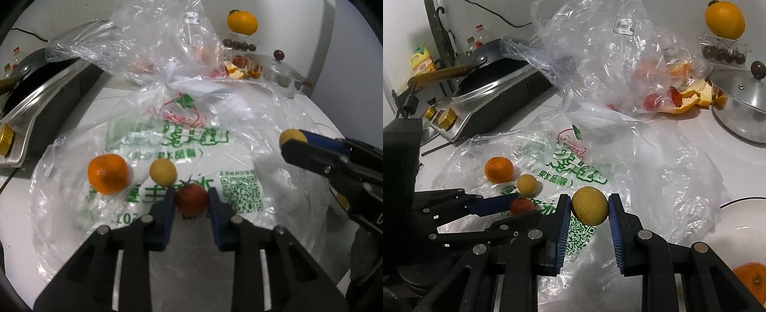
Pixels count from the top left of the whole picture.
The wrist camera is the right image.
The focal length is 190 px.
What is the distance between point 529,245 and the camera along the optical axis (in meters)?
0.072

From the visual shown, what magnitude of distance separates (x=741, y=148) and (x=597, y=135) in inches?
8.19

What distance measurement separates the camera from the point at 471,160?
0.839ft

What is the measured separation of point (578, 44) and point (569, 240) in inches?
10.75

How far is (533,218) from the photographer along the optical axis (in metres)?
0.174

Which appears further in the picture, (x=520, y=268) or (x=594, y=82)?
(x=594, y=82)

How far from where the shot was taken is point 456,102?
369 mm

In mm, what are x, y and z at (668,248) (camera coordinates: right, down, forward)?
(39, 40, 65)

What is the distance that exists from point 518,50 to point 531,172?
313 millimetres

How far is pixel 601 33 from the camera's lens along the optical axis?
0.244 metres

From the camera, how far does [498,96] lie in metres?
0.320

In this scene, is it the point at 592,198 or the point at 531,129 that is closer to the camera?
the point at 592,198

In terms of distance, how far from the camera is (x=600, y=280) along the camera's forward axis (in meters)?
0.131

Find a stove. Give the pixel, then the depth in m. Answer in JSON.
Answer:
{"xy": [494, 103], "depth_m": 0.324}

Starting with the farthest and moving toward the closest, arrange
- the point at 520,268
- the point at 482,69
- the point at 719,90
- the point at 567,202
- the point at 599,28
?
the point at 482,69
the point at 599,28
the point at 719,90
the point at 567,202
the point at 520,268

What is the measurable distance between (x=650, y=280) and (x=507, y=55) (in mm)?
517

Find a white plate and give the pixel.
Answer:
[758, 233]

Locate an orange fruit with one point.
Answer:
(752, 282)

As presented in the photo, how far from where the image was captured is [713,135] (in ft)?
0.713

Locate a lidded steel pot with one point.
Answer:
(752, 109)

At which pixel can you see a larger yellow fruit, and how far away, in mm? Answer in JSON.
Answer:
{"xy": [589, 206], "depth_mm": 111}

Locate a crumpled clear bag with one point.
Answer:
(607, 52)

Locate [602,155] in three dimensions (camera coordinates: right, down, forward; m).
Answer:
(0.031, -0.001, 0.205)
